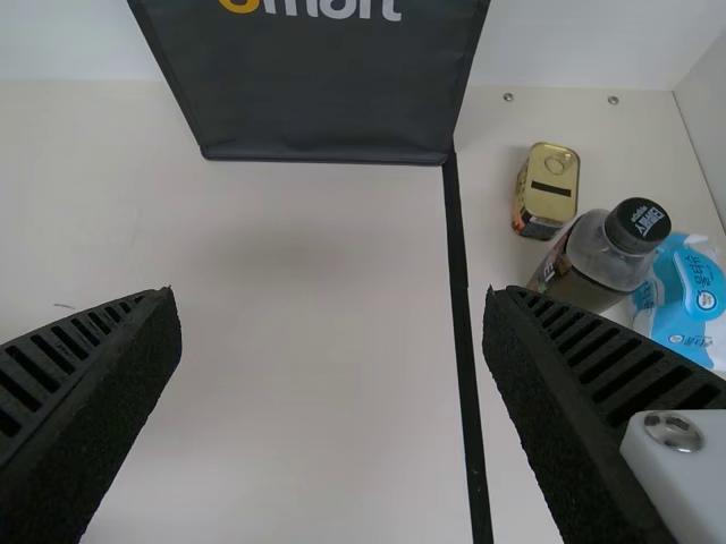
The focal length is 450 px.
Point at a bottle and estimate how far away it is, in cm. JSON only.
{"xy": [598, 263], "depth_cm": 34.2}
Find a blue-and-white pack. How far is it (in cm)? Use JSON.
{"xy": [678, 305], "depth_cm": 40.6}
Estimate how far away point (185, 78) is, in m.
0.43
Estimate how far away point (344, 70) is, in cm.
42.1
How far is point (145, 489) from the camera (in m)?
0.39
